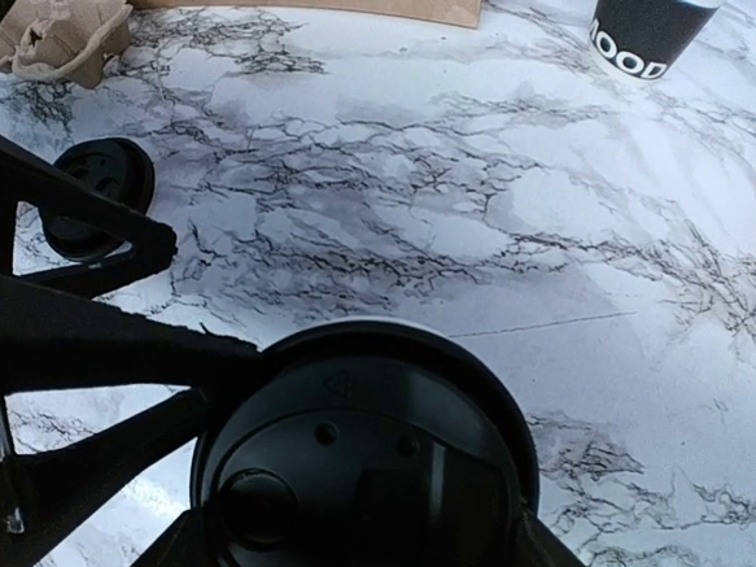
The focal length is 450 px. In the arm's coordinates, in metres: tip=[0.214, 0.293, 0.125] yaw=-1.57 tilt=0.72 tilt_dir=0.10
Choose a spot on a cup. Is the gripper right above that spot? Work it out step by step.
Cup: pixel (638, 38)
Going straight down, the gripper lands at: (352, 534)
Gap right in the image ≈ 0.181 m
Gap up in the image ≈ 0.243 m
Image right, in the arm's axes = (cos(yaw), sin(yaw)) = (cos(-1.57), sin(-1.57)) = (0.001, -1.000)
Image up, in the arm's axes = (-sin(yaw), cos(yaw)) = (1.000, 0.001)
Move = gap right · image right + gap up · image up = 0.181 · (0.001, -1.000) + 0.243 · (1.000, 0.001) = (0.243, -0.181) m
Target = tip + move = (0.214, 0.293) + (0.243, -0.181) = (0.457, 0.112) m
Distance to move = √(0.243² + (-0.181)²) = 0.303 m
Lined up (within 0.02 m)? 0.303 ≥ 0.02, so no
